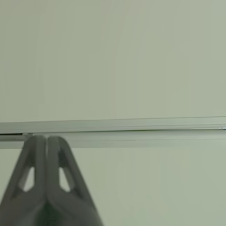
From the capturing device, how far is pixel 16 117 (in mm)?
711

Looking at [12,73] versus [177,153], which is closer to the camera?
[12,73]

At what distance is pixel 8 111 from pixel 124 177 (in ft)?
1.01

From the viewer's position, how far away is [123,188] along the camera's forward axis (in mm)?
826

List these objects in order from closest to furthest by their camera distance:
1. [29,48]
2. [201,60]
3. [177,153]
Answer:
[29,48], [201,60], [177,153]

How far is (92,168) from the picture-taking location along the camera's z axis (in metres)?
0.79

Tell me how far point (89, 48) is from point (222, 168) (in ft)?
1.38

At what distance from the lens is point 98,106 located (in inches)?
28.81

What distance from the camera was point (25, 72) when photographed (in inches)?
26.60

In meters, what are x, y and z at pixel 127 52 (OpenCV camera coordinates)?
(0.027, -0.119, 0.695)

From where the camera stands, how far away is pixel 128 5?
659 mm

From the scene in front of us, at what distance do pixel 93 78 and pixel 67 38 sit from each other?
97 millimetres

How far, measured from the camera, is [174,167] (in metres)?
0.82

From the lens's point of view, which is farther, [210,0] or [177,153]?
[177,153]

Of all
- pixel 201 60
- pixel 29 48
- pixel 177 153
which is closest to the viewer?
pixel 29 48

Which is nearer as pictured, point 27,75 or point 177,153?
point 27,75

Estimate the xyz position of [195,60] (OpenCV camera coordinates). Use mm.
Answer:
(161, -104, 727)

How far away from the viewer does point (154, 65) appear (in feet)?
2.35

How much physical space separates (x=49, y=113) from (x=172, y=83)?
262 millimetres

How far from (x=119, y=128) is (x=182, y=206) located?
271 millimetres

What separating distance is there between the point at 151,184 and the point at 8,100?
1.267 feet

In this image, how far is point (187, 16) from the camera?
686mm

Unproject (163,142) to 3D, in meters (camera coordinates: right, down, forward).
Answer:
(0.110, 0.066, 0.793)
